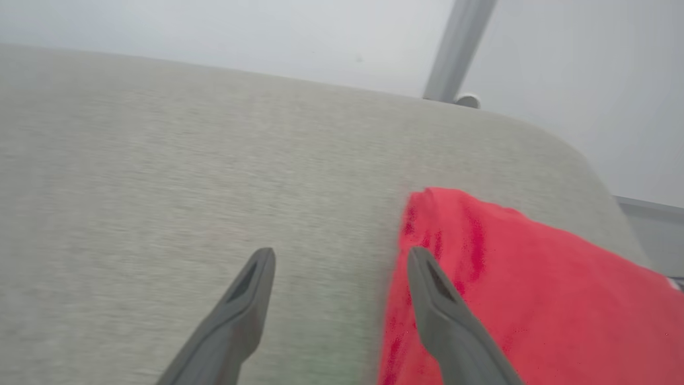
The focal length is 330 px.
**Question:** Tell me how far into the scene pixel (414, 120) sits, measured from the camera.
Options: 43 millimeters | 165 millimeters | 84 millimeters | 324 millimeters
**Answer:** 324 millimeters

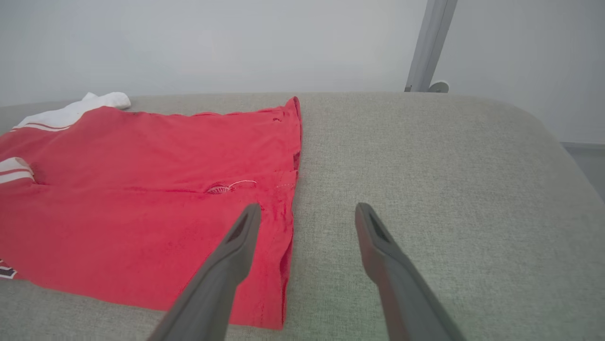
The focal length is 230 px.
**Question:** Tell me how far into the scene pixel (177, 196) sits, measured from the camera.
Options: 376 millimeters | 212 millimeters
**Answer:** 212 millimeters

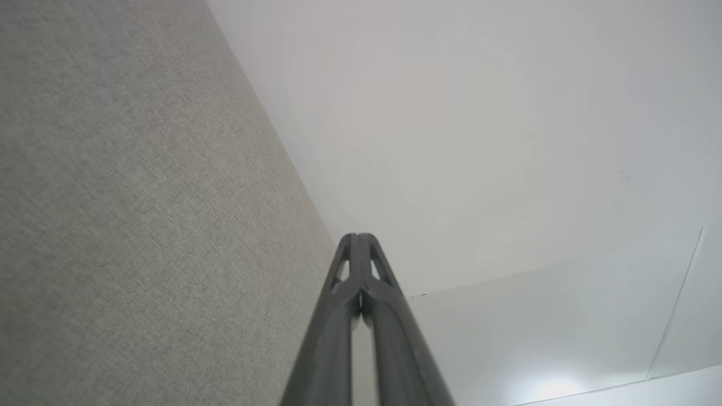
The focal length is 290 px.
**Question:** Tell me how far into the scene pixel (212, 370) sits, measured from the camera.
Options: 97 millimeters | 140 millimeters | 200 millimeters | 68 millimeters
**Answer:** 200 millimeters

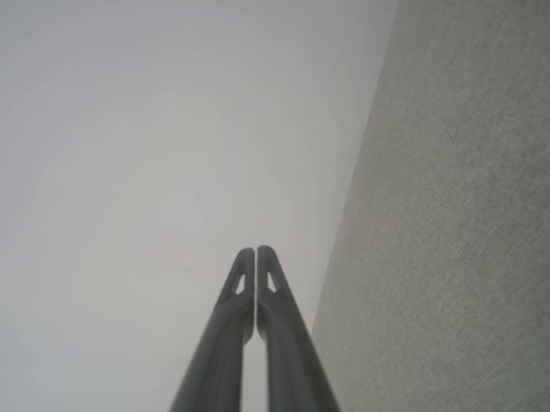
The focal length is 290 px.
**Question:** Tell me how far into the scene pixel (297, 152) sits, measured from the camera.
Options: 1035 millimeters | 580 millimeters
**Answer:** 580 millimeters

